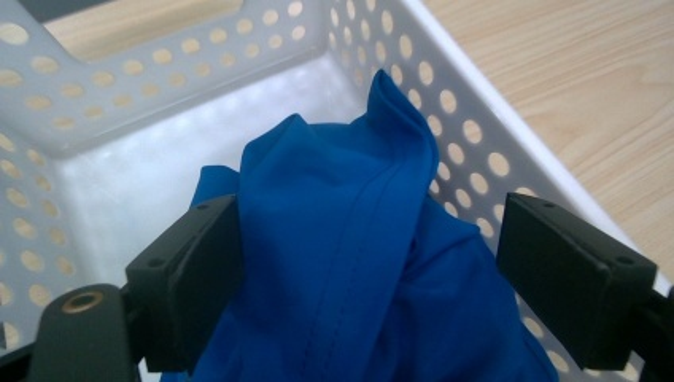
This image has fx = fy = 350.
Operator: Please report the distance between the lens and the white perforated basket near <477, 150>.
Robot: approximately 119 millimeters
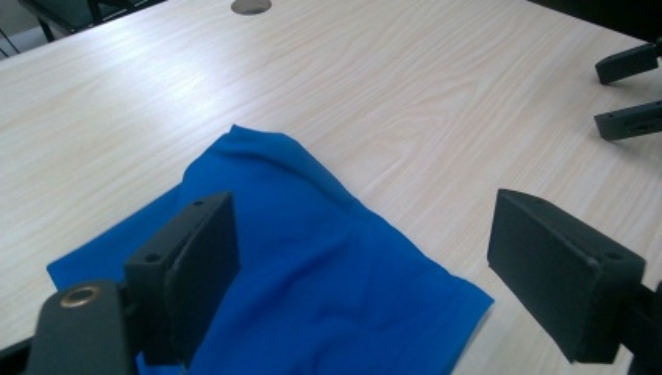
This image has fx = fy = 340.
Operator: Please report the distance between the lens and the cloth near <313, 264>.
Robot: approximately 193 millimeters
